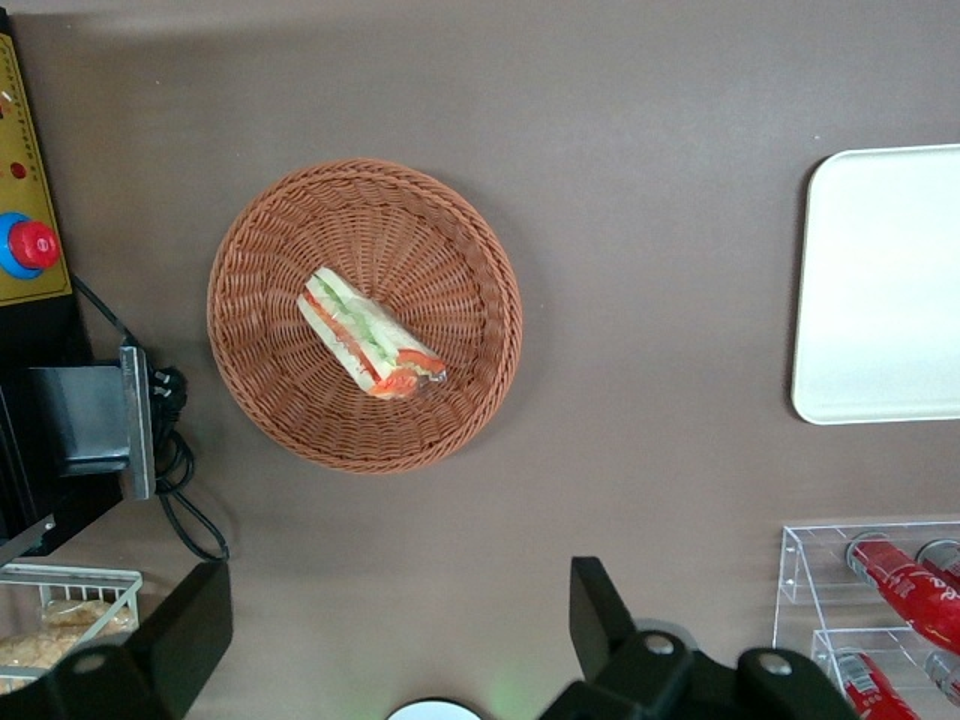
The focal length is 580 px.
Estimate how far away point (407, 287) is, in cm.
56.1
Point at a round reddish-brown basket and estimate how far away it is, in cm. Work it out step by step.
Pixel: (375, 221)
Opposite edges: (251, 202), (478, 429)
Span in the image = sqrt((478 - 251)^2 + (429 - 202)^2) = 321 px
Physical span ≈ 29.0 cm
Distance from the camera = focal length * physical span / span in the image = 580 * 29.0 / 321 = 52.4 cm
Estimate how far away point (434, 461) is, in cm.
56.5
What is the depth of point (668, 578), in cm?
65.3
